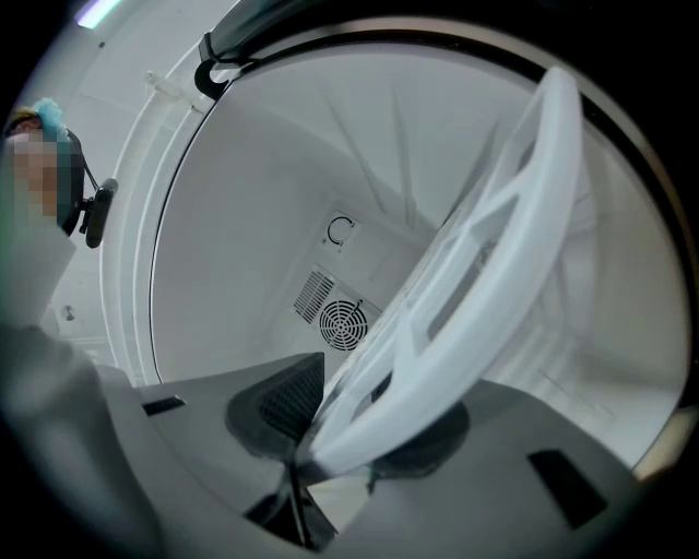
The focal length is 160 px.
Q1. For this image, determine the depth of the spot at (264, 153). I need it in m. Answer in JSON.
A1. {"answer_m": 0.132}

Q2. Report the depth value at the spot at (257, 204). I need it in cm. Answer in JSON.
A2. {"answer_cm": 16.4}

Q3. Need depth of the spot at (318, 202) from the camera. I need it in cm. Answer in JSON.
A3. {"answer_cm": 23.6}

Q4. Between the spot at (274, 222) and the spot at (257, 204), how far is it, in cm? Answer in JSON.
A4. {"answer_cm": 3.6}

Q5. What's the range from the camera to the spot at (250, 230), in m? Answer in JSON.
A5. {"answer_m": 0.176}

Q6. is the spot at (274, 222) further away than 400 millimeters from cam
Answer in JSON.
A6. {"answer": false}

